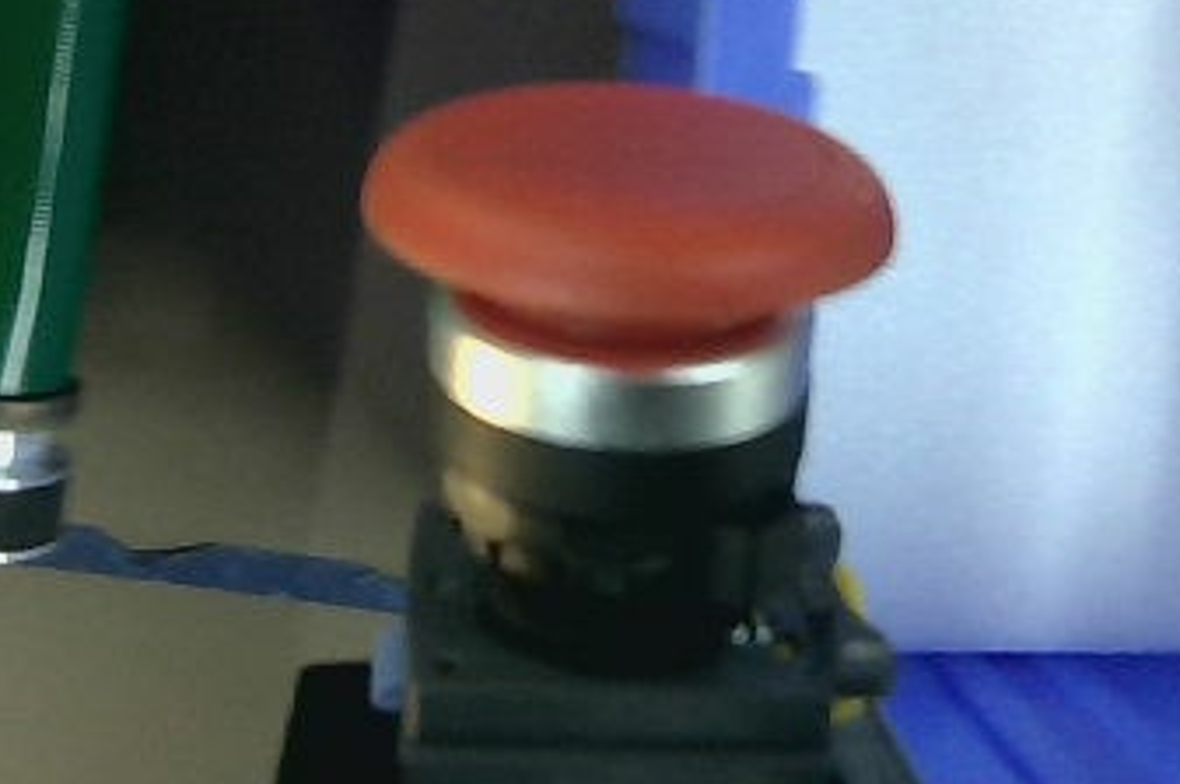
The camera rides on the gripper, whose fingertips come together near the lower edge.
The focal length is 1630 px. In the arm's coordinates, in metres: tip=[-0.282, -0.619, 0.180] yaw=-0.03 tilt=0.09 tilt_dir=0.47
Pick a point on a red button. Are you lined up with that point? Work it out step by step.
Red button: at (607, 222)
Where the gripper would land: (575, 757)
Error right in the picture ≈ -0.002 m
Error up in the picture ≈ 0.057 m
Picture right, in the arm's axes = (cos(yaw), sin(yaw)) = (cos(-0.03), sin(-0.03)) = (1.000, -0.030)
Picture up, in the arm's axes = (-sin(yaw), cos(yaw)) = (0.030, 1.000)
Move = error right × picture right + error up × picture up = -0.002 × (1.000, -0.030) + 0.057 × (0.030, 1.000) = (0.000, 0.057) m
Goal = tip + move = (-0.282, -0.619) + (0.000, 0.057) = (-0.282, -0.562) m
Distance to move = √(0.000² + 0.057²) = 0.057 m
Lined up (within 0.02 m)? 0.057 ≥ 0.02, so no
